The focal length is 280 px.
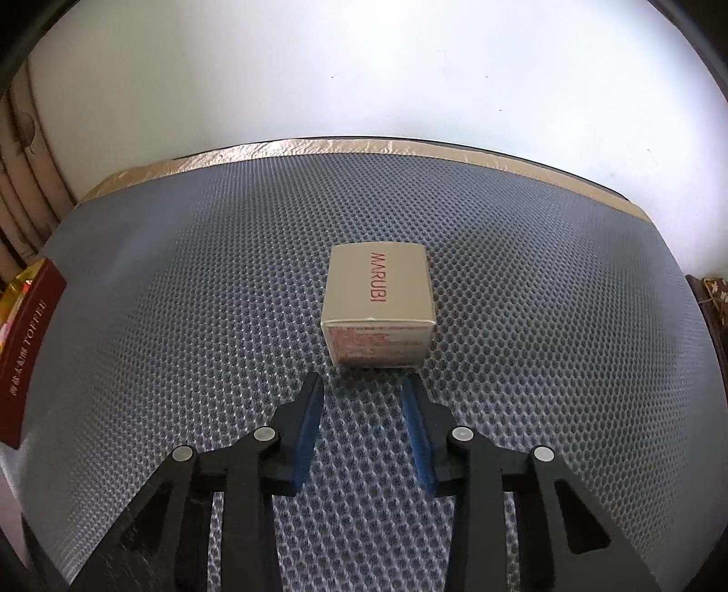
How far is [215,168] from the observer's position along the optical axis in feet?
0.990

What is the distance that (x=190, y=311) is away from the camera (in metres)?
0.176

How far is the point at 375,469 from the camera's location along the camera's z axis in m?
0.125

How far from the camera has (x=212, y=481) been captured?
63mm

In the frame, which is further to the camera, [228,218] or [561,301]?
[228,218]

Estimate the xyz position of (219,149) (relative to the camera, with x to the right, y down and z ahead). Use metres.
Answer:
(-0.245, -0.279, 0.378)

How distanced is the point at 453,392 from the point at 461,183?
0.210 m

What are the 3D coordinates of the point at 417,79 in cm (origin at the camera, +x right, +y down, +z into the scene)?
(7.0, -28.8, 25.5)

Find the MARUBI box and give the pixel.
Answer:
[377, 300]

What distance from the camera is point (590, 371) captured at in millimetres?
144

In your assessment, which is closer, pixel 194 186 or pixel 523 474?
pixel 523 474

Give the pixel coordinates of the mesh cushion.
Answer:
[182, 282]

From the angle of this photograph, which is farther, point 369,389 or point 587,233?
point 587,233

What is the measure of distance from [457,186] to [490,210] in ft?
0.144

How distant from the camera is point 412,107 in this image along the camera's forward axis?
0.958 feet

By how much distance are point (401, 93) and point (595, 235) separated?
293 millimetres

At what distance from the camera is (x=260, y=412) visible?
14.0 cm

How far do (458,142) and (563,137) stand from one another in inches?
6.33

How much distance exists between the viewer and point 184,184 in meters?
0.287
